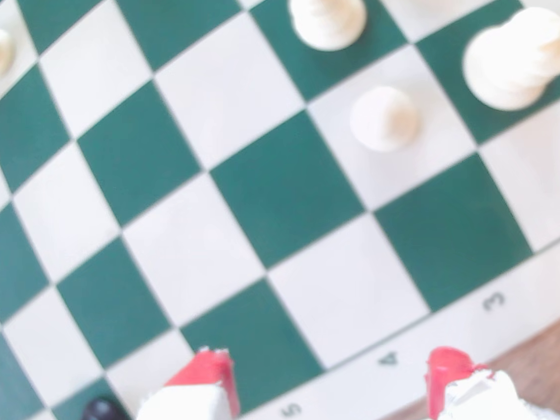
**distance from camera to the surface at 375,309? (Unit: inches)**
7.2 in

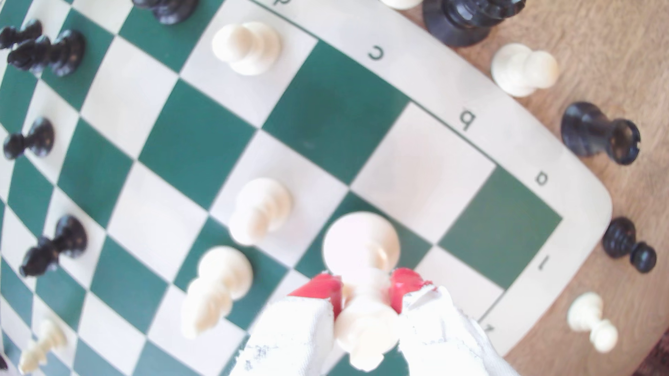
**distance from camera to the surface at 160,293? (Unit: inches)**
6.3 in

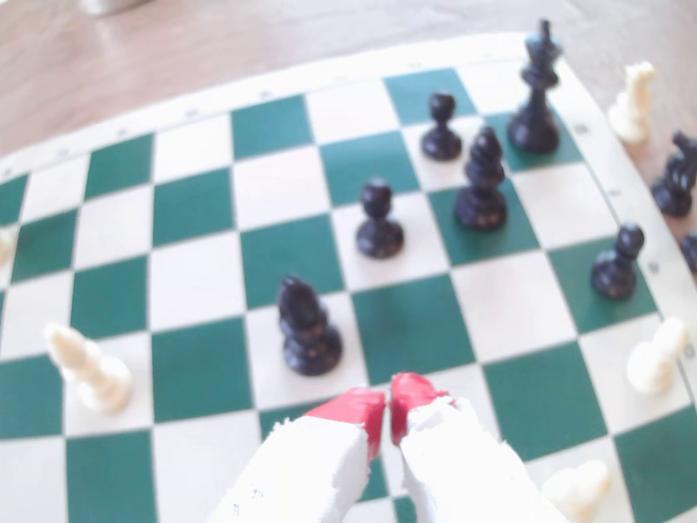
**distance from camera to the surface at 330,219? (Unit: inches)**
9.1 in

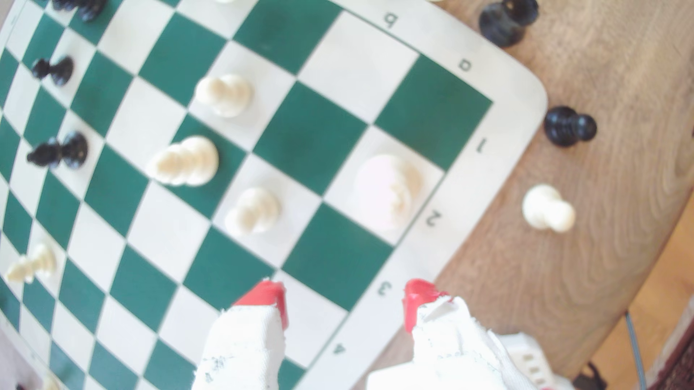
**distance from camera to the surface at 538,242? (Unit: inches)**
7.4 in

